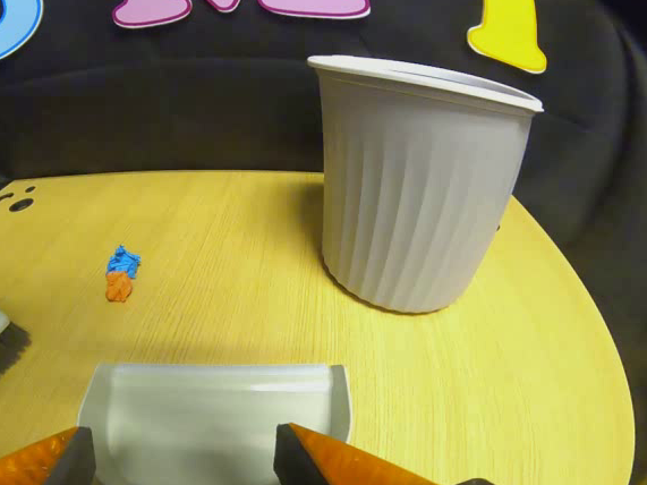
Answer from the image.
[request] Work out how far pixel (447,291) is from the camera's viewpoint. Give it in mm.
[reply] 359
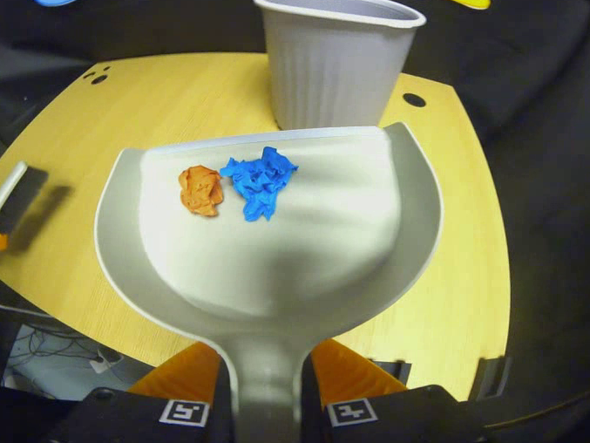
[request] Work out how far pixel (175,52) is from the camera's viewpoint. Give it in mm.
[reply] 318
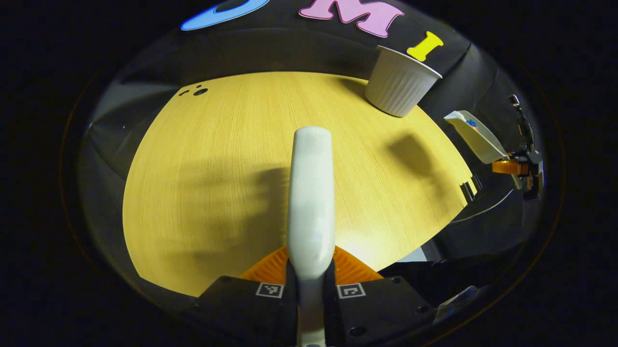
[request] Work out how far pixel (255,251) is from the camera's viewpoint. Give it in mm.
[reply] 182
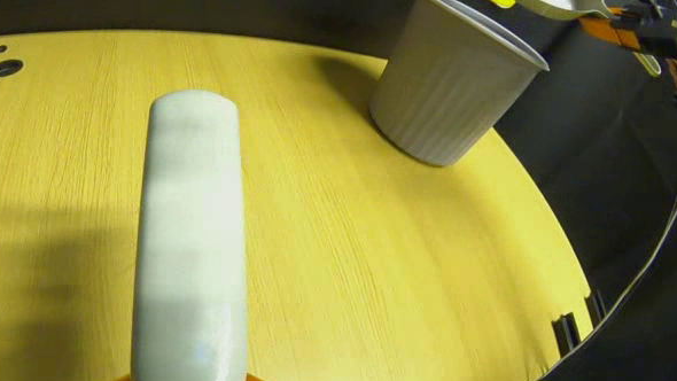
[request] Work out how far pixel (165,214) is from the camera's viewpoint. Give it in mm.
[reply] 108
